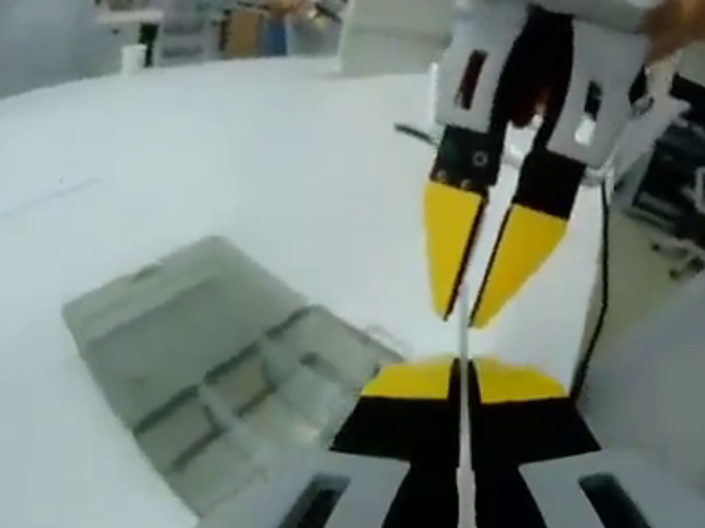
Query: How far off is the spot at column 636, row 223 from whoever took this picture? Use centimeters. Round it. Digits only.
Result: 264
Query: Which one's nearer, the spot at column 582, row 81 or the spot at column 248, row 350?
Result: spot at column 582, row 81
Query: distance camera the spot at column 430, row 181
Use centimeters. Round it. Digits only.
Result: 13
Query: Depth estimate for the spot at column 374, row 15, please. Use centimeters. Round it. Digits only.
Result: 108
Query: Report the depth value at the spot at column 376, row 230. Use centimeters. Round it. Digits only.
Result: 45
